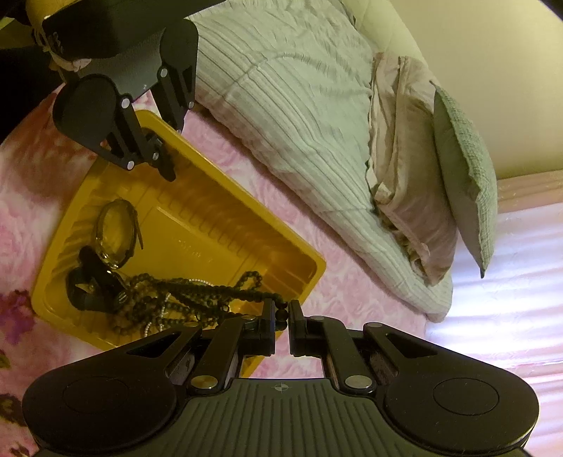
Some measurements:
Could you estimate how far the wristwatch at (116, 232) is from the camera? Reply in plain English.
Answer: The image puts the wristwatch at (116, 232) at a depth of 218 millimetres.
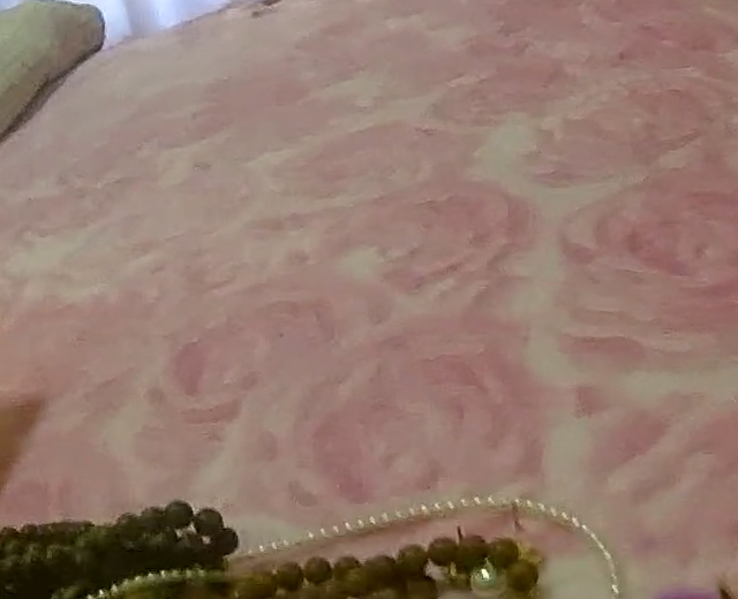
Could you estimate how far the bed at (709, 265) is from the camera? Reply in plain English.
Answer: The image puts the bed at (709, 265) at a depth of 293 millimetres.
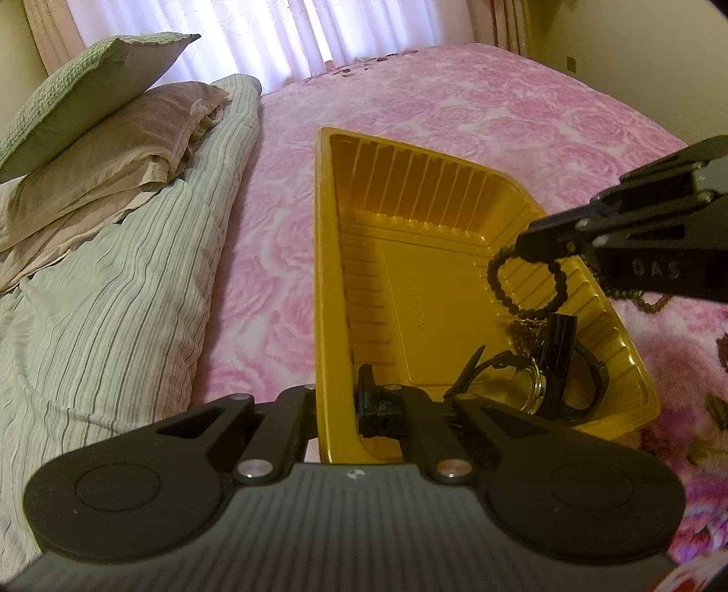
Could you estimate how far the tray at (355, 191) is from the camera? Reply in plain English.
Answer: The image puts the tray at (355, 191) at a depth of 283 millimetres.
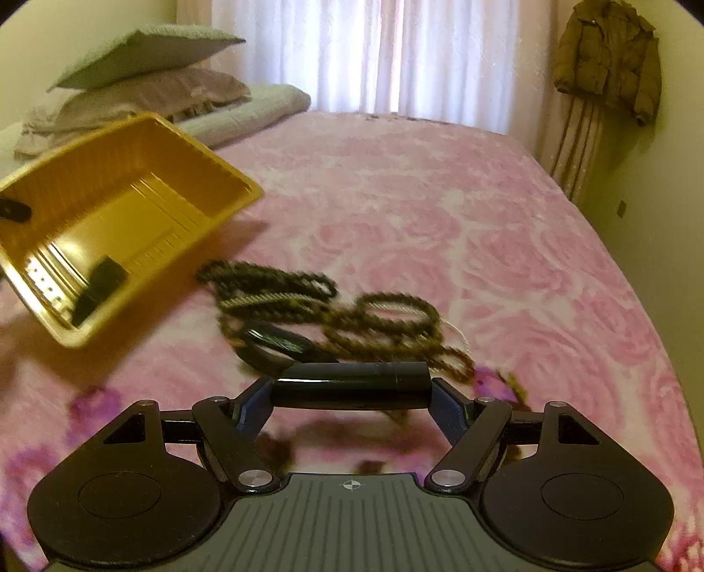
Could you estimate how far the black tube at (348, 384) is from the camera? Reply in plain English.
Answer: The image puts the black tube at (348, 384) at a depth of 126 millimetres.
